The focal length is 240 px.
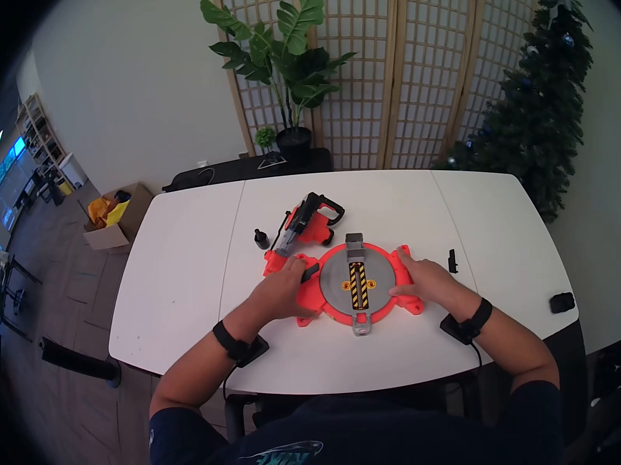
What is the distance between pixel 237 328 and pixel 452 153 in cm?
135.5

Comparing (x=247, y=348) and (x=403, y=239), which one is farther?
(x=403, y=239)

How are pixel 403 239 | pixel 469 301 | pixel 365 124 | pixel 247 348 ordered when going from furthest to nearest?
pixel 365 124 > pixel 403 239 > pixel 247 348 > pixel 469 301

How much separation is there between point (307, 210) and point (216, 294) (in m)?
0.296

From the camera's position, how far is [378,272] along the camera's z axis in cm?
46.6

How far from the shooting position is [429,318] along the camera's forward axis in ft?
1.401

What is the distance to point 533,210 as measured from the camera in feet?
1.774

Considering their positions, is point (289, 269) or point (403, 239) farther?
point (403, 239)

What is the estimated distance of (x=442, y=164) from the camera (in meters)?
1.160

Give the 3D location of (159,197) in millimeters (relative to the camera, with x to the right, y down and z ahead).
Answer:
(-568, -130, 752)

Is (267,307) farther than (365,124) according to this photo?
No

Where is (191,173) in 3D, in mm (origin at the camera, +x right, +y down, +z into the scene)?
(-748, -362, 1317)

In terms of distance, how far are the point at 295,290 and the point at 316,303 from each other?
74 mm

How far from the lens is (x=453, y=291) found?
32.2 cm

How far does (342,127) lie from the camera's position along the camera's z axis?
1.224 m

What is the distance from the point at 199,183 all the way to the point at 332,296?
43.19 inches

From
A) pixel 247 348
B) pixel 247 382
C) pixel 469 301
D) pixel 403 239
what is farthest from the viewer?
pixel 403 239

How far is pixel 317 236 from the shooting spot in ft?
1.728

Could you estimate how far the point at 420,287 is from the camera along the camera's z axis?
1.220ft

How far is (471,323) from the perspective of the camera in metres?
0.296

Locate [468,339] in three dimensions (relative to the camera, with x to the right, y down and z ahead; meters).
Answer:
(0.273, 0.191, 0.318)

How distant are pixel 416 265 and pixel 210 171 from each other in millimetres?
1252

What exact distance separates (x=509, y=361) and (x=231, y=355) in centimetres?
44.3
